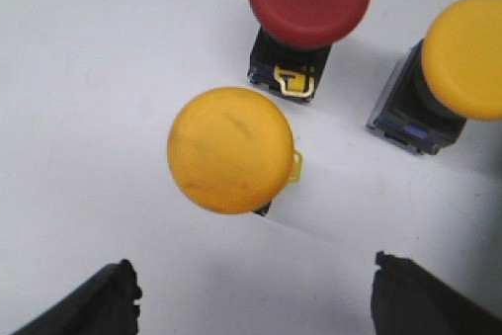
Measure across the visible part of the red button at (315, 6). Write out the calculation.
Physical size ≈ 3.5 cm
Edge pixels: (251, 6), (367, 6)
Size in the image = 367 - 251 = 116 px
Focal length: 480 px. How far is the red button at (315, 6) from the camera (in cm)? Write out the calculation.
Depth = focal length · physical size / size in the image = 480 · 3.5 / 116 = 14.5 cm
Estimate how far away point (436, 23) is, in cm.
14.9
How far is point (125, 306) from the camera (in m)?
0.113
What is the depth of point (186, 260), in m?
0.214
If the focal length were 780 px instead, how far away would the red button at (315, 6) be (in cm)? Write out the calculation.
Depth = focal length · physical size / size in the image = 780 · 3.5 / 116 = 23.5 cm
